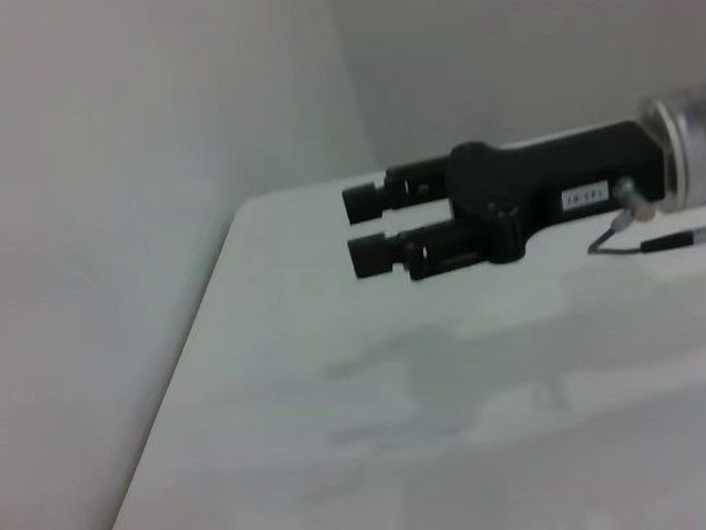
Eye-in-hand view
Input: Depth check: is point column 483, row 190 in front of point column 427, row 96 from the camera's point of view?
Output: yep
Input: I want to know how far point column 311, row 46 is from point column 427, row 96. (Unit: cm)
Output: 20.3
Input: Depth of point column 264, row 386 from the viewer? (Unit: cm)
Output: 51.5
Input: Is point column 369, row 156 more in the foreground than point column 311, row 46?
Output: nope
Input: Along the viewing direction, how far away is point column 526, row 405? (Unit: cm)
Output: 44.4
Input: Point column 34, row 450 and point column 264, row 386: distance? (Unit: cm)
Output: 15.1
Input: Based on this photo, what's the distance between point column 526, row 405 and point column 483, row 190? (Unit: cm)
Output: 14.4
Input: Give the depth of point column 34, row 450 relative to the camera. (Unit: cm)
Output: 40.9
